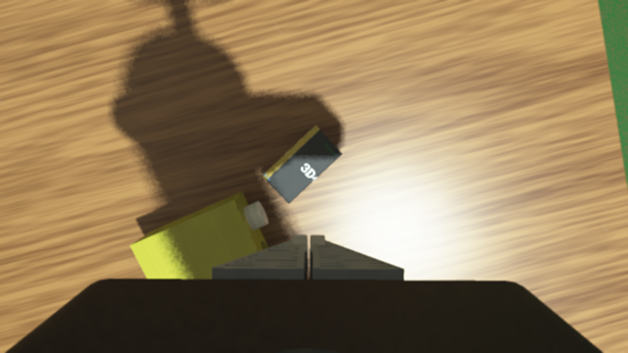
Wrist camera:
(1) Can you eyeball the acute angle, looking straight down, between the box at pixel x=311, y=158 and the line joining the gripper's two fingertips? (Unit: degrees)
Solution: 44°
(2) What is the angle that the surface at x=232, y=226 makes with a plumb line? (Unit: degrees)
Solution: 90°
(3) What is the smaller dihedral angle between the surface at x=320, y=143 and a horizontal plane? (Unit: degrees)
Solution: 0°
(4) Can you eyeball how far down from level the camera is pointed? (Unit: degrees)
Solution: 83°
